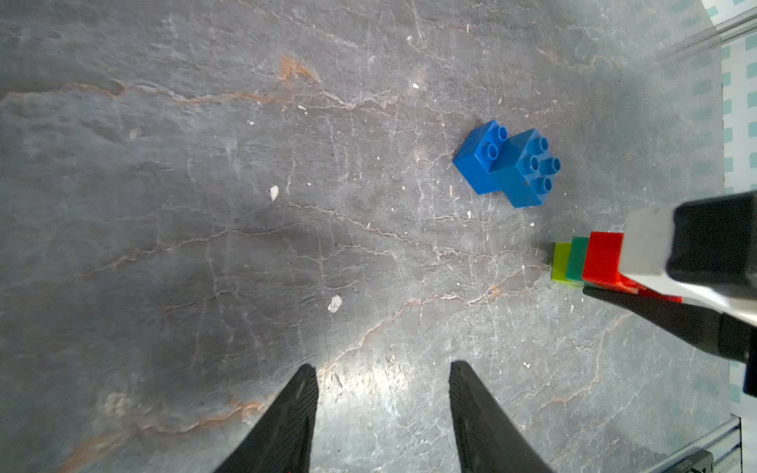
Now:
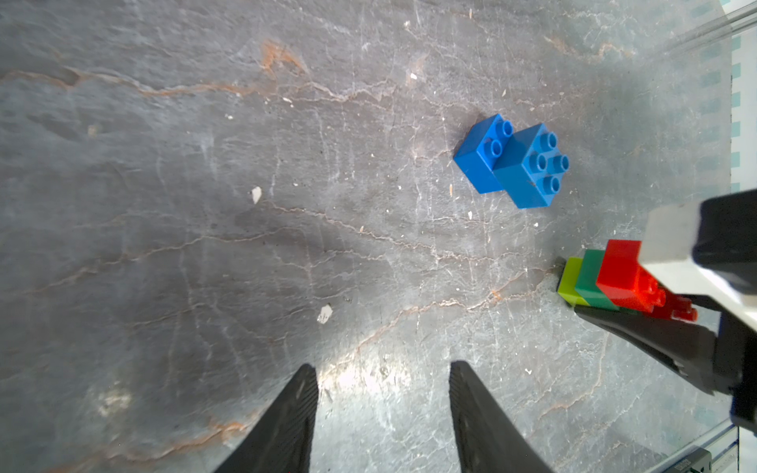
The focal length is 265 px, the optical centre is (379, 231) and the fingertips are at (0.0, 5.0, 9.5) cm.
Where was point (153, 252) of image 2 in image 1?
[183, 243]
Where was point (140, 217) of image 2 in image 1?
[173, 212]
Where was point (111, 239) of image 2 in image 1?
[148, 230]
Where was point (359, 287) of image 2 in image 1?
[366, 280]
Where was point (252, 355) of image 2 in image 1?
[269, 340]
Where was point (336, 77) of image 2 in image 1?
[346, 87]
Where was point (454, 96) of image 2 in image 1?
[453, 104]
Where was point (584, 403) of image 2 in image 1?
[582, 398]
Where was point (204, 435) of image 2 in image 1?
[226, 412]
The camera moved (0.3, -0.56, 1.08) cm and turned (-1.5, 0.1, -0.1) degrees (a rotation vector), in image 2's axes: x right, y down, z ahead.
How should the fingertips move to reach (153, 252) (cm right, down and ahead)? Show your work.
Match in image 1: (183, 243)
Lens distortion: small
With the camera's turn undone = (183, 243) rotated by (1.5, -0.1, 0.1) degrees = (182, 236)
Parallax in x = 182 - 153 = 29 px
Pixels from centre = 182 - 379 = -197 px
Depth = (focal length · move right - pixels from centre · move ahead) / parallax = (265 · 0.3 - (-197) · 1.08) / 29 = (79.5 - (-212.76)) / 29 = 292.26 / 29 = 10.1 cm
Right of the camera = (x - centre x) · depth / focal length = (153 - 379) · 10.1 / 265 = -8.6 cm
Down from the camera = (y - centre y) · depth / focal length = (252 - 231) · 10.1 / 265 = 0.8 cm
Offset = (right, down, depth) - fingertips = (-8.6, 0.8, 10.1) - (0.0, 5.0, 9.5) = (-8.6, -4.2, 0.6) cm
Is that point where the fingertips would close? no
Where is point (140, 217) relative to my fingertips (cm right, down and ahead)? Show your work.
Match in image 1: (173, 212)
Lens distortion: small
With the camera's turn undone = (173, 212) rotated by (1.5, -0.1, 0.1) degrees = (172, 205)
Parallax in x = 172 - 140 = 32 px
Pixels from centre = 172 - 379 = -207 px
Depth = (focal length · move right - pixels from centre · move ahead) / parallax = (265 · 0.3 - (-207) · 1.08) / 32 = (79.5 - (-223.56)) / 32 = 303.06 / 32 = 9.5 cm
Right of the camera = (x - centre x) · depth / focal length = (140 - 379) · 9.5 / 265 = -8.6 cm
Down from the camera = (y - centre y) · depth / focal length = (217 - 231) · 9.5 / 265 = -0.5 cm
Offset = (right, down, depth) - fingertips = (-8.6, -0.5, 9.5) - (0.0, 5.0, 9.5) = (-8.6, -5.5, 0.0) cm
Is that point where the fingertips would close? no
